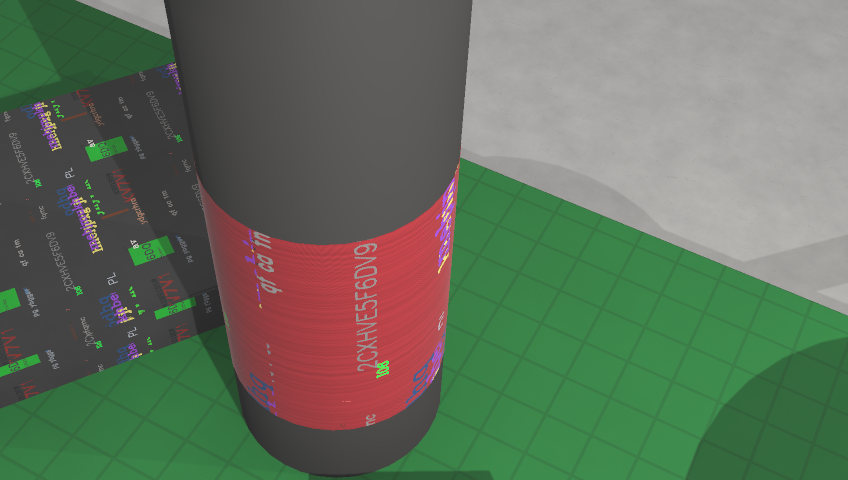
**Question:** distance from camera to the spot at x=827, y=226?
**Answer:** The distance between the lens and the spot at x=827, y=226 is 1753 mm.

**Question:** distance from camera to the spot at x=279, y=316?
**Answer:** The distance between the lens and the spot at x=279, y=316 is 378 mm.

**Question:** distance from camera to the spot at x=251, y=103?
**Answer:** The distance between the lens and the spot at x=251, y=103 is 301 mm.

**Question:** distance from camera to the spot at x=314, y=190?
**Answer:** The distance between the lens and the spot at x=314, y=190 is 324 mm.

